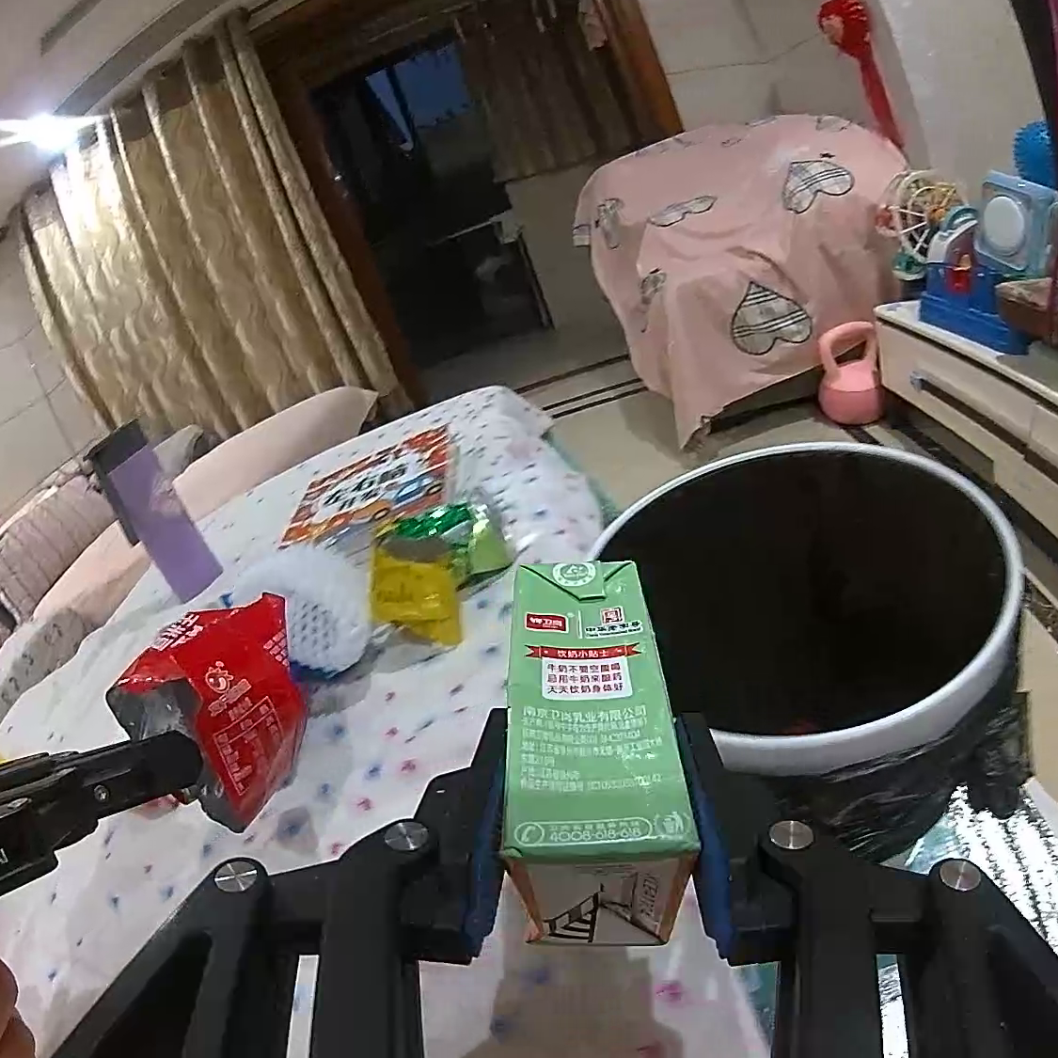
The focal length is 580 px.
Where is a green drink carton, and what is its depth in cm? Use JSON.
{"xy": [597, 833], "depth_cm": 8.5}
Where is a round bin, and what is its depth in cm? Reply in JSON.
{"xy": [838, 595], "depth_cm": 32.6}
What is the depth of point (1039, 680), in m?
0.628
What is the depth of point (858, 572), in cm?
31.0
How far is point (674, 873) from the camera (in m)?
0.086
